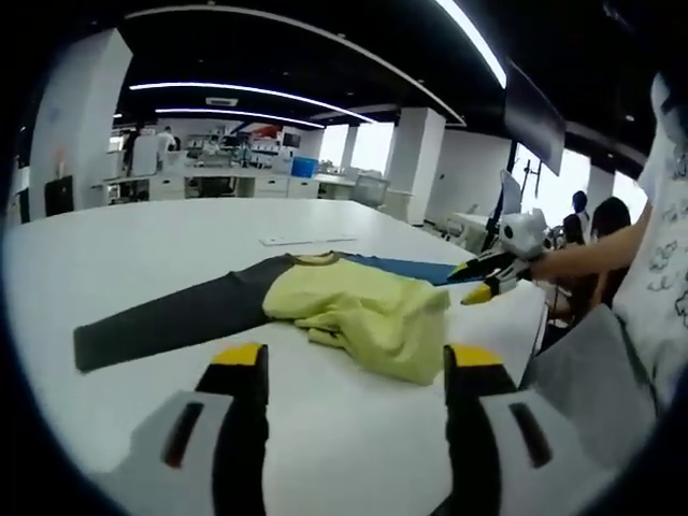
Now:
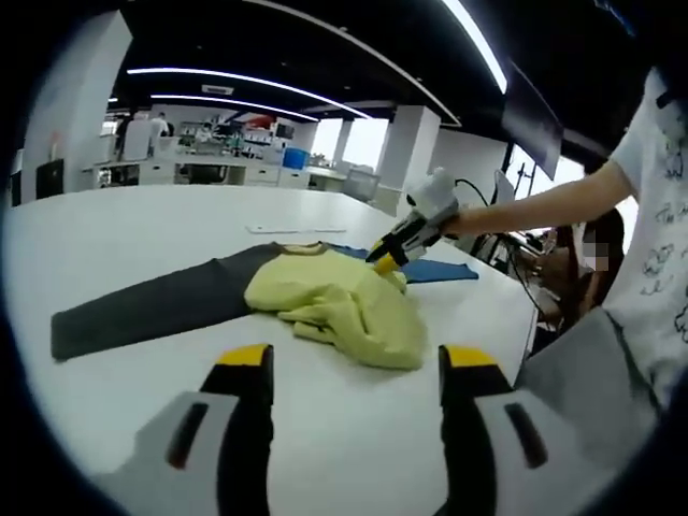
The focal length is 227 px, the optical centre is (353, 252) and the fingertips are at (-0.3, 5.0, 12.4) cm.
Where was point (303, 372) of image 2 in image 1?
[314, 377]
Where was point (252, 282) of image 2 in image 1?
[268, 292]
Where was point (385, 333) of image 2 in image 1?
[396, 339]
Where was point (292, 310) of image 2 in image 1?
[308, 317]
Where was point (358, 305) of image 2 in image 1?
[369, 312]
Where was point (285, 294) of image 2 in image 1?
[300, 303]
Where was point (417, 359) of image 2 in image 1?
[431, 366]
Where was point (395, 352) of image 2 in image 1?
[407, 358]
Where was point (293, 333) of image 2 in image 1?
[308, 339]
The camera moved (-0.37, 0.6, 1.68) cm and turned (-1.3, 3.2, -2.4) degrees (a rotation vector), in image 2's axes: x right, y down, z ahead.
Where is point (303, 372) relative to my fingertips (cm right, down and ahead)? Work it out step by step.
Match in image 1: (314, 377)
Lens distortion: too large to triangulate
Depth ≈ 21.2 cm
Right of the camera ≈ -5.3 cm
Down from the camera ≈ 12.7 cm
From the fingertips = (right, down, depth) − fingertips = (-5.3, 12.7, 21.2) − (-0.3, 5.0, 12.4) = (-5.0, 7.7, 8.8) cm
Would closing now pinch that exact spot? no
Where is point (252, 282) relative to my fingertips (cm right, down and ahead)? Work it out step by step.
Match in image 1: (268, 292)
Lens distortion: small
Without the rotation = (268, 292) rotated by (1.3, -3.2, 2.4) degrees = (252, 284)
Parallax in y = 284 − 282 = 2 px, too small to triangulate
Depth ≈ 32.2 cm
Right of the camera ≈ -15.6 cm
Down from the camera ≈ 4.6 cm
From the fingertips = (right, down, depth) − fingertips = (-15.6, 4.6, 32.2) − (-0.3, 5.0, 12.4) = (-15.3, -0.4, 19.8) cm
Would closing now pinch that exact spot? no
